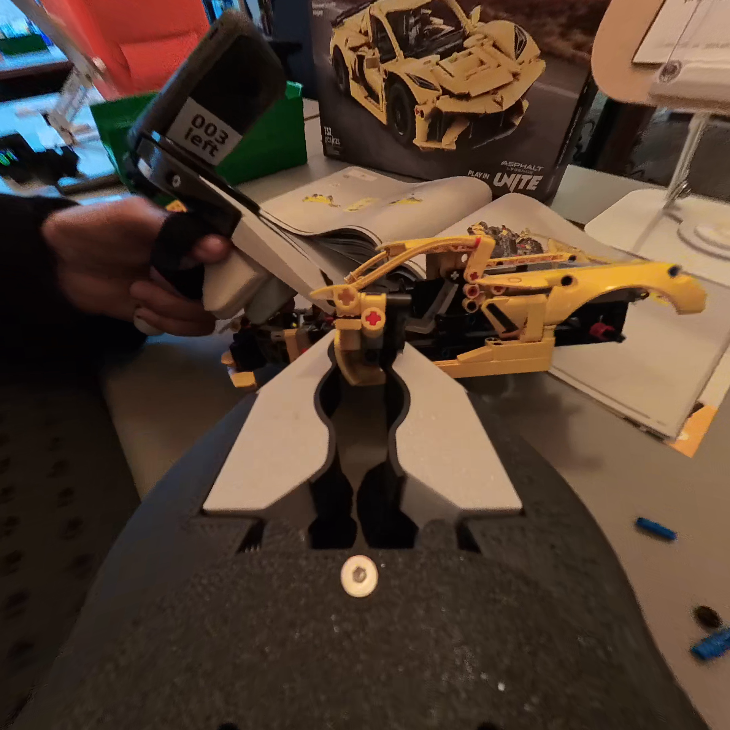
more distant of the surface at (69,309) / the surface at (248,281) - The surface at (69,309)
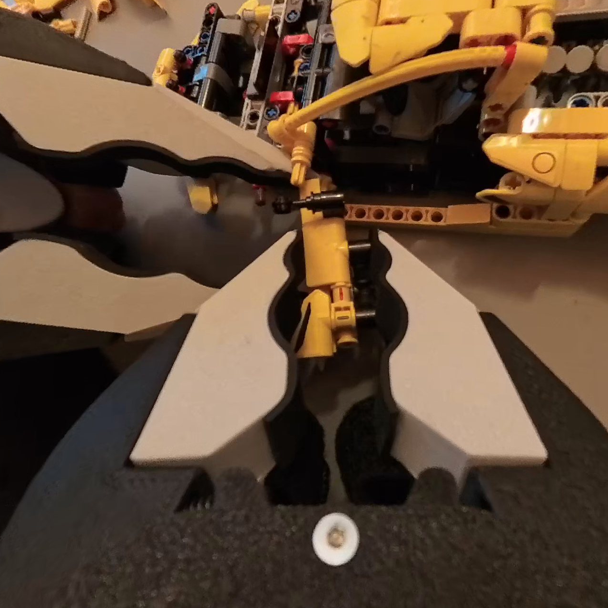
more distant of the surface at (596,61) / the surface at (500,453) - The surface at (596,61)
